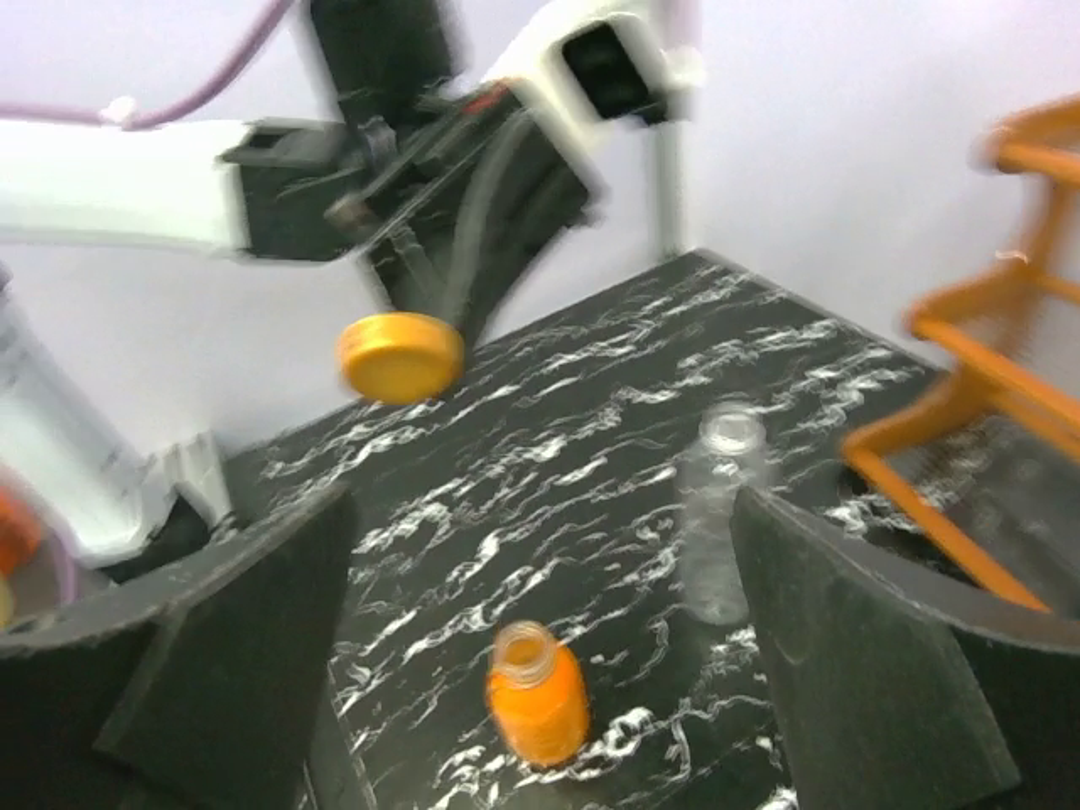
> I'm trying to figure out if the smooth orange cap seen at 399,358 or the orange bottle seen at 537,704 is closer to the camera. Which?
the smooth orange cap
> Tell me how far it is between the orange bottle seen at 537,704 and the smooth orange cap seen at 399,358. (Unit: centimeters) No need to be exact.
29 cm
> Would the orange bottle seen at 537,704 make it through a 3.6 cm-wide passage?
no
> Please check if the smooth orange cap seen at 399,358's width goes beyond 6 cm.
no
